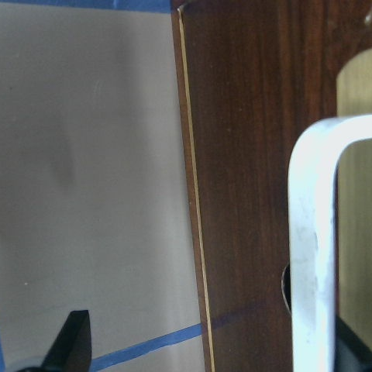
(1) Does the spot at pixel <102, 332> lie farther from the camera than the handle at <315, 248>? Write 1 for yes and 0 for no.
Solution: 1
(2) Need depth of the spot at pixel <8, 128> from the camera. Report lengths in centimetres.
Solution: ~20.8 cm
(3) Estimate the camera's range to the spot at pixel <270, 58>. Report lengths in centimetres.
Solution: ~17.0 cm
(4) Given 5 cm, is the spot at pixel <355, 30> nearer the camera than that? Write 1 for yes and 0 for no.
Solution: 0
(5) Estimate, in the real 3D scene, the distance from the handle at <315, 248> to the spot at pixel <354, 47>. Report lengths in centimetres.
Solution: ~7.4 cm
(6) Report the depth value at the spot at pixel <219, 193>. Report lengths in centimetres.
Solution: ~22.8 cm
